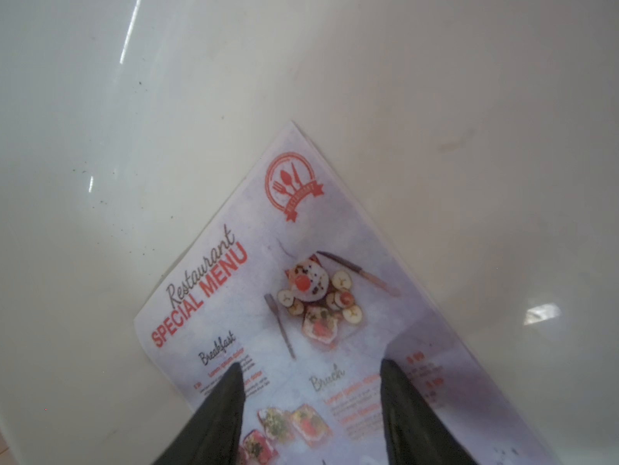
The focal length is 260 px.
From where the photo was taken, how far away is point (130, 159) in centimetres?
13.6

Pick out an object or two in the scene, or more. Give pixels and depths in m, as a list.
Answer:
- special menu [300,241]: 0.102 m

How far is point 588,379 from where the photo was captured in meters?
0.071

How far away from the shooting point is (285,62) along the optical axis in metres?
0.088

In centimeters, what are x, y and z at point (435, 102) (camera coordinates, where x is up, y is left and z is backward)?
(3.4, -3.5, -7.2)

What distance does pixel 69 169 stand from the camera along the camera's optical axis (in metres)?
0.137

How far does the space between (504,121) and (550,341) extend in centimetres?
5.9

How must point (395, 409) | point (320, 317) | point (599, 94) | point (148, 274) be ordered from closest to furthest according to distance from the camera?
point (599, 94), point (395, 409), point (320, 317), point (148, 274)

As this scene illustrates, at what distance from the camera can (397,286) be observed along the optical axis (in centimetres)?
9.0

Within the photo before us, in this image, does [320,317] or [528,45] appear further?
[320,317]

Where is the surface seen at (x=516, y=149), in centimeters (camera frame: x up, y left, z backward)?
(2.0, -5.4, -6.6)

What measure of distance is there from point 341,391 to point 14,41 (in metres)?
0.175

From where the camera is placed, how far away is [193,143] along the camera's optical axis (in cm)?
11.5

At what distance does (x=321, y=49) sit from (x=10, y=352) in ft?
0.567

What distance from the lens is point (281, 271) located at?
0.364 ft

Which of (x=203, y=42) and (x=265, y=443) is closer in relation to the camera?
(x=203, y=42)

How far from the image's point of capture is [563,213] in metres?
0.064

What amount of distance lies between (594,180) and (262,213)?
0.326 ft
